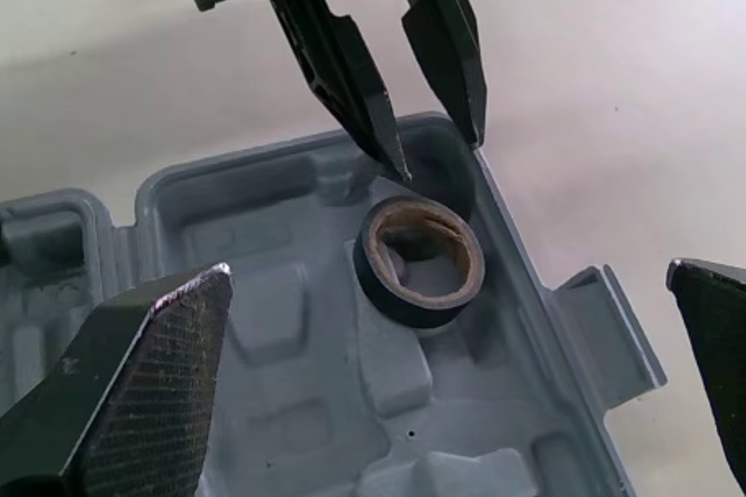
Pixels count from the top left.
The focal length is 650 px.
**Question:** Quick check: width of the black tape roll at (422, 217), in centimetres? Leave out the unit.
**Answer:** 4

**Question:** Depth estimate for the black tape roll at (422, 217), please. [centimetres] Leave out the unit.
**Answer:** 22

